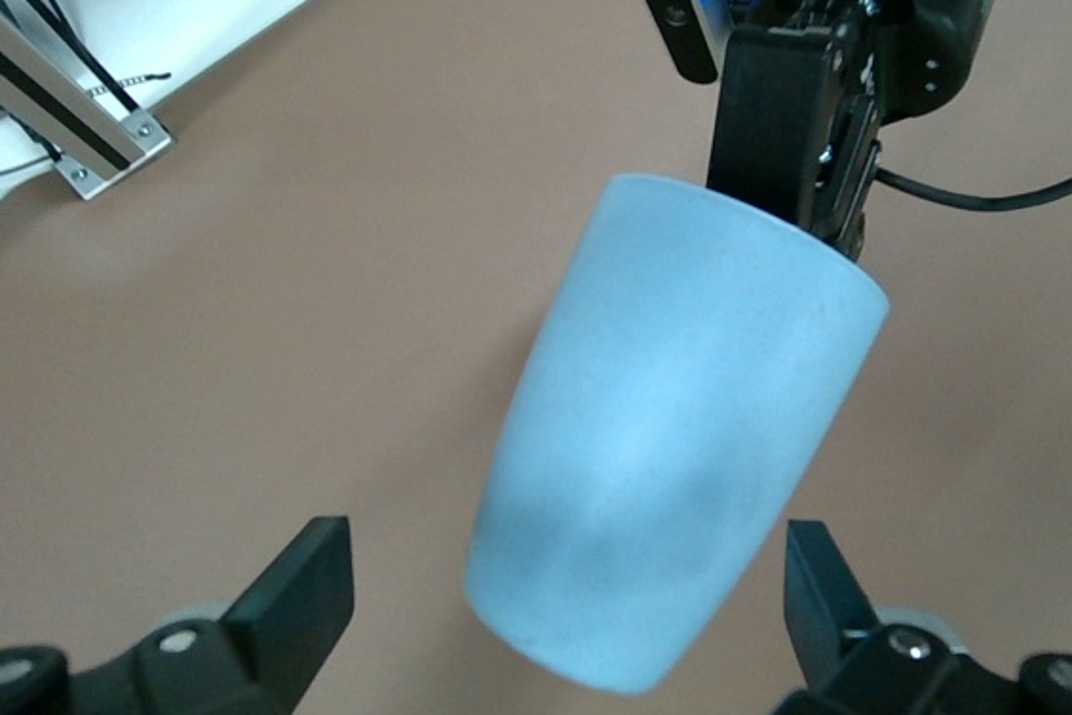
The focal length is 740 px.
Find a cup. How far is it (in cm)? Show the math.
Pixel: (708, 335)
Edge pixels: (540, 662), (765, 213)
Apparent size = sqrt((765 - 540)**2 + (662 - 213)**2) = 502 px
True size ~ 12.1 cm
Depth = focal length * true size / apparent size = 740 * 12.1 / 502 = 17.8 cm
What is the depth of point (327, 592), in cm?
13.9
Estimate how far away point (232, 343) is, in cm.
56.1
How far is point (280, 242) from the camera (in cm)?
58.6
